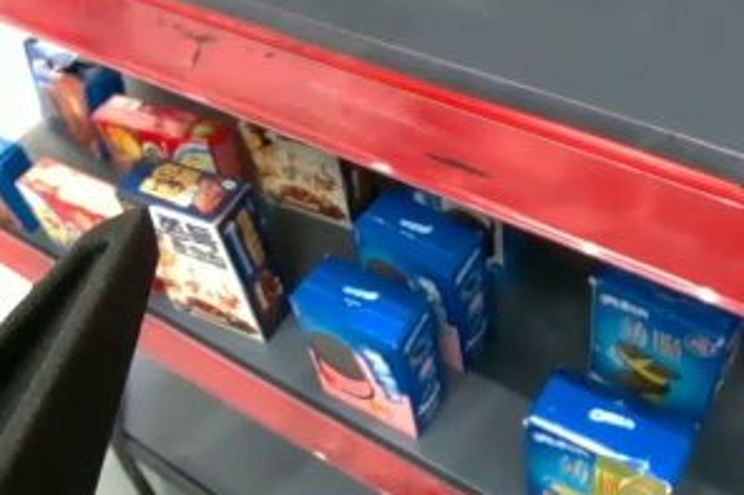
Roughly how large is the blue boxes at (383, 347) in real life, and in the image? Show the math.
True span ~ 13.4 cm
Edge pixels: (293, 299), (443, 380)
Apparent span = sqrt((443 - 293)**2 + (380 - 299)**2) = 170 px
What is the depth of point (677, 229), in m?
0.276
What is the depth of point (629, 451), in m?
0.509
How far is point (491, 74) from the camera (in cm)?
30.1
